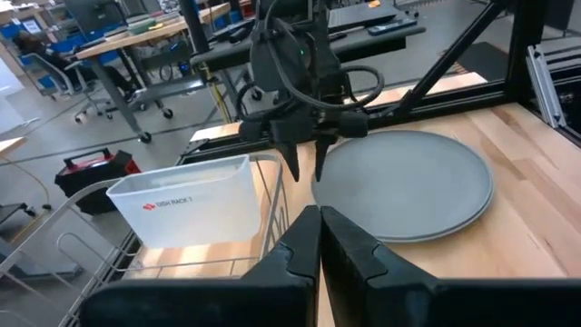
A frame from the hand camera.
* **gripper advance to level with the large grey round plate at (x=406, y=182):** 341 mm
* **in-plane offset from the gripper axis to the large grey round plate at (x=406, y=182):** Right 171 mm, down 130 mm
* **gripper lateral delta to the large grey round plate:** Right 171 mm
